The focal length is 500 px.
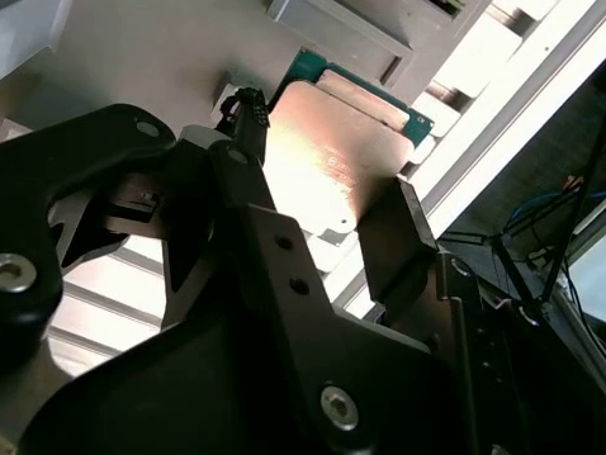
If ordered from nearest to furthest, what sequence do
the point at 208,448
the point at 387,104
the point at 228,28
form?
the point at 208,448
the point at 387,104
the point at 228,28

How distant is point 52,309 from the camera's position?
2.65 inches

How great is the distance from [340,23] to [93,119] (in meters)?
0.114

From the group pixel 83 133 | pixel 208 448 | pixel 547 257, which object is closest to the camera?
pixel 208 448

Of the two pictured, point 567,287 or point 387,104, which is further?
point 567,287

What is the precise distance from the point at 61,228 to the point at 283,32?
0.136 m

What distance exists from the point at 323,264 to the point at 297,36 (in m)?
0.128

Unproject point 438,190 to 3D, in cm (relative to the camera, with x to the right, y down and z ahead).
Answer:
(6.8, -1.9, 25.4)

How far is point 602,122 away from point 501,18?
1146 mm

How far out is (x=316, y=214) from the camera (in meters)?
0.161

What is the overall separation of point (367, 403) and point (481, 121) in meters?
0.192

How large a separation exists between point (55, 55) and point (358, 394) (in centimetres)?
19.3

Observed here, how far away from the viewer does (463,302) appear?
0.105 m

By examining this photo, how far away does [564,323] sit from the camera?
1098mm

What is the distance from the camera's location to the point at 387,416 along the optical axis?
75mm

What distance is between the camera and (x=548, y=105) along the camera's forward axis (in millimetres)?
227

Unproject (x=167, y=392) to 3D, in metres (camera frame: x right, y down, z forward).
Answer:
(-0.017, 0.021, 0.066)

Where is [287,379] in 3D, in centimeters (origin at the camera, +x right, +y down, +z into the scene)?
(-0.2, 2.0, 6.7)

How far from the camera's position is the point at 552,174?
1248 mm

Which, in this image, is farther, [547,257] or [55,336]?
[547,257]

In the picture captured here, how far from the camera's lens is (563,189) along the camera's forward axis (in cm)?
125.7

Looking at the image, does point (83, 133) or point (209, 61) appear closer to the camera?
point (83, 133)

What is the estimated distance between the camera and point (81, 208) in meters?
0.096
